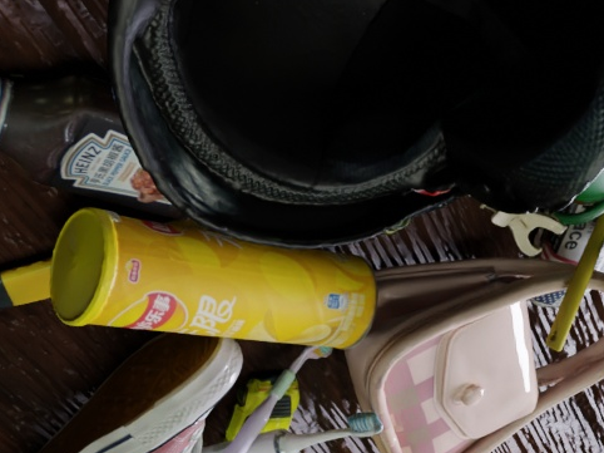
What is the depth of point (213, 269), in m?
0.720
